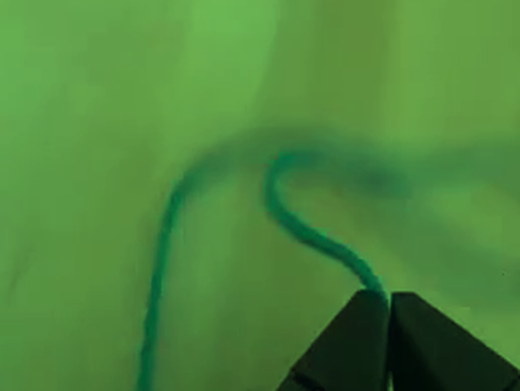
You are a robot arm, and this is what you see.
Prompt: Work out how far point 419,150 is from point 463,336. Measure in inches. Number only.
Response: 2

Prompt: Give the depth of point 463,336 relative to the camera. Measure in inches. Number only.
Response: 3

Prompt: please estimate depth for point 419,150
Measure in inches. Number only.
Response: 5

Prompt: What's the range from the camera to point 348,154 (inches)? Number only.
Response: 5

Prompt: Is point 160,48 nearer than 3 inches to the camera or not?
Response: no

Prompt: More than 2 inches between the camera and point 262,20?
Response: yes

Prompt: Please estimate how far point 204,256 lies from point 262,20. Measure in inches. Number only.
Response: 2

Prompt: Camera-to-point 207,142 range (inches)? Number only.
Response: 5

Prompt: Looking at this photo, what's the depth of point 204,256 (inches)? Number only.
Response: 5

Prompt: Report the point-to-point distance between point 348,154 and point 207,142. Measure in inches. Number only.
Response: 1

